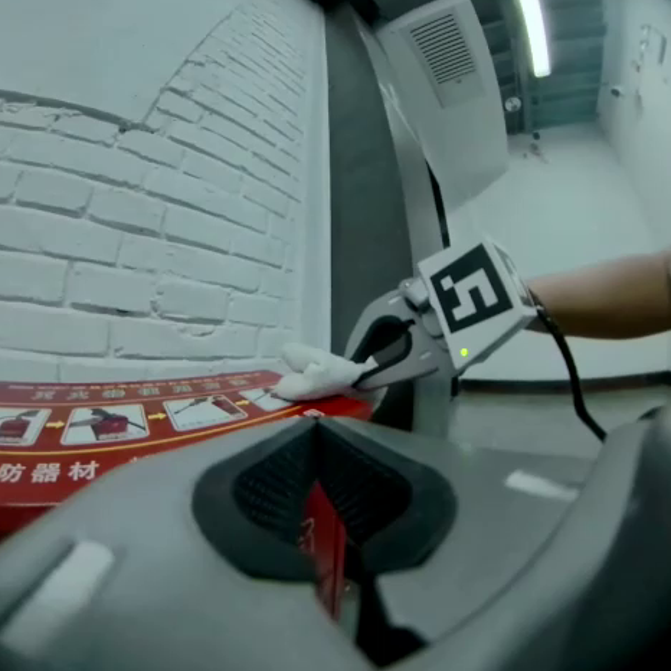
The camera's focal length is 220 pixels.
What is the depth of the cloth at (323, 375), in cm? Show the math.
Actual size ≈ 4.7 cm
Edges: (319, 397), (329, 352)
Size in the image = √((329 − 319)² + (397 − 352)²) = 46 px
Distance from the camera = focal length × actual size ÷ size in the image = 220 × 4.7 ÷ 46 = 22.5 cm
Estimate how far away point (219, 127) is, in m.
0.366
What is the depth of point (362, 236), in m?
0.480
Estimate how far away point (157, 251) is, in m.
0.295
